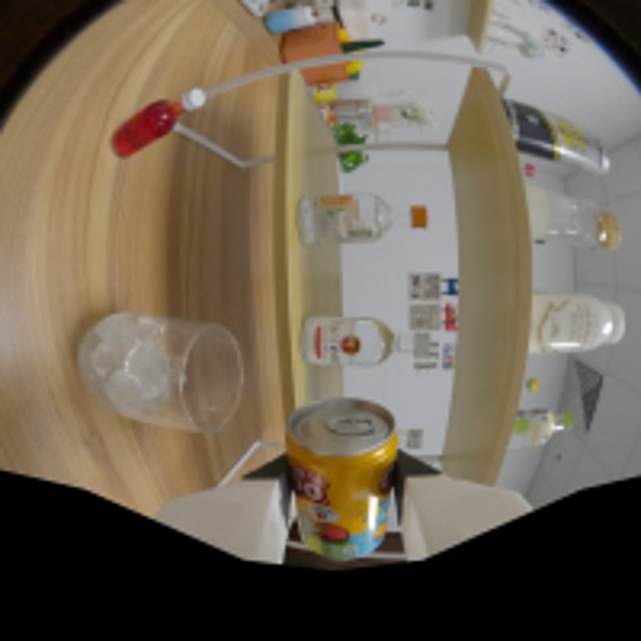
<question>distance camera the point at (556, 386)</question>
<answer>Somewhere near 1701 mm.</answer>
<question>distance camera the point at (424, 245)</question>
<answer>Somewhere near 1836 mm.</answer>
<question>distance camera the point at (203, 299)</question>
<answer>Somewhere near 334 mm.</answer>
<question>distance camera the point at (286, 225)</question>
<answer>Somewhere near 184 mm.</answer>
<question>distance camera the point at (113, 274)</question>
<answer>Somewhere near 196 mm.</answer>
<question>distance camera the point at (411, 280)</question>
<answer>Somewhere near 1901 mm.</answer>
